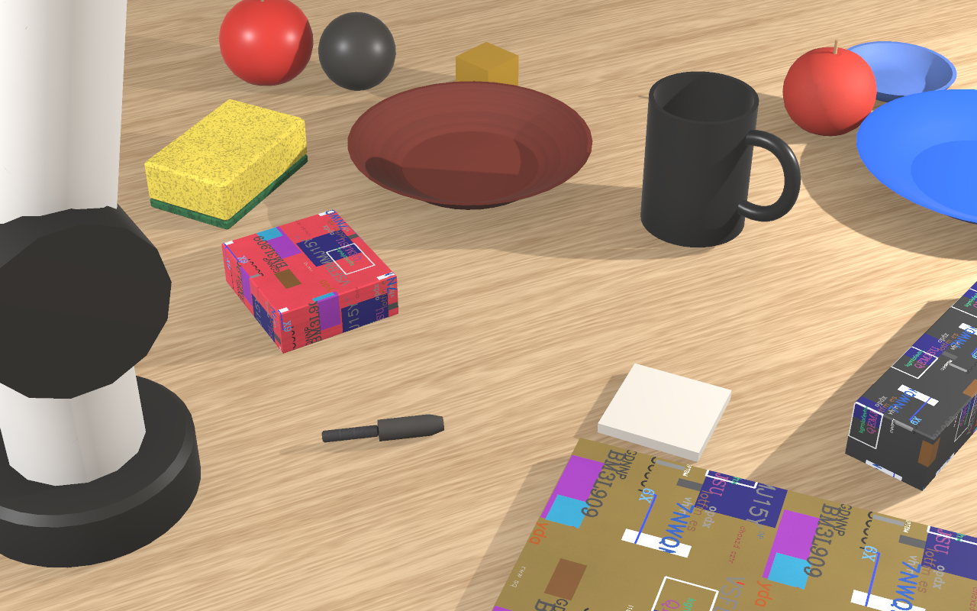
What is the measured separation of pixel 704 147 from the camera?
0.912m

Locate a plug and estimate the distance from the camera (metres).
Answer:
(390,429), 0.801 metres

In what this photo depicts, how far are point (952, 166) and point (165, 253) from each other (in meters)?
0.526

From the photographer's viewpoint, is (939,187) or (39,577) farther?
(939,187)

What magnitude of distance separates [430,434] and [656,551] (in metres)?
0.146

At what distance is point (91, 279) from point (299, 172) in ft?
1.257

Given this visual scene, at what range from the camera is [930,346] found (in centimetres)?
81.5

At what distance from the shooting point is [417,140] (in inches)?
41.43

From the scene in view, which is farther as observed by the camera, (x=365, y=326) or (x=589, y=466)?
(x=365, y=326)

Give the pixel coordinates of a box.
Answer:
[310,280]

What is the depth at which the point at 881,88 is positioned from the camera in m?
1.114

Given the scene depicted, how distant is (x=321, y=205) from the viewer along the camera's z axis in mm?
995

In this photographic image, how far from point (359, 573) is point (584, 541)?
0.110 metres

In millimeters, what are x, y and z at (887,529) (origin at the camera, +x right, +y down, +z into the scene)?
(194, 109, 738)

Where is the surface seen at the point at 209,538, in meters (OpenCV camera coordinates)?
(-0.138, 0.115, 0.750)

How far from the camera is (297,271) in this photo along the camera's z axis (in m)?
0.884

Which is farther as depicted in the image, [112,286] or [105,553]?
[105,553]

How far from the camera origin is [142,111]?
109.7cm

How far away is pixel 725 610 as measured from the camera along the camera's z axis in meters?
0.696
